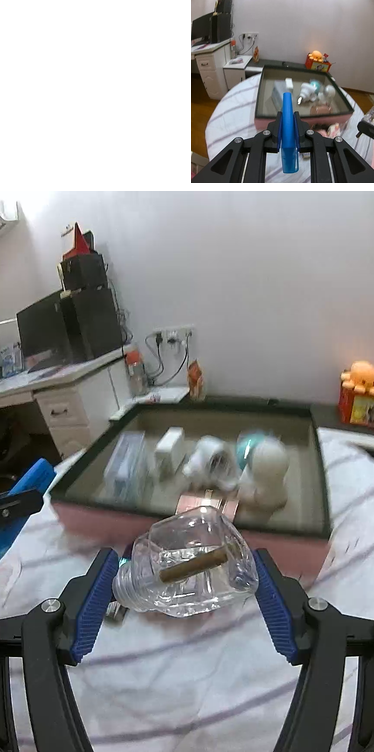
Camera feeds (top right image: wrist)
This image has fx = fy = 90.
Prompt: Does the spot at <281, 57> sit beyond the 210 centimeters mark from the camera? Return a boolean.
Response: False

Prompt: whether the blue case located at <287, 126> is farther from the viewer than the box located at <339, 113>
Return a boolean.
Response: False

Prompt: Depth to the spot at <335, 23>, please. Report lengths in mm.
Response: 936

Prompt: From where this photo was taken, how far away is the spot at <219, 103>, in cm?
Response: 24.9

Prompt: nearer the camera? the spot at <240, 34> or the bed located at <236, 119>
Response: bed located at <236, 119>

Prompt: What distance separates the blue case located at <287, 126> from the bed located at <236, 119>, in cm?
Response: 17.9

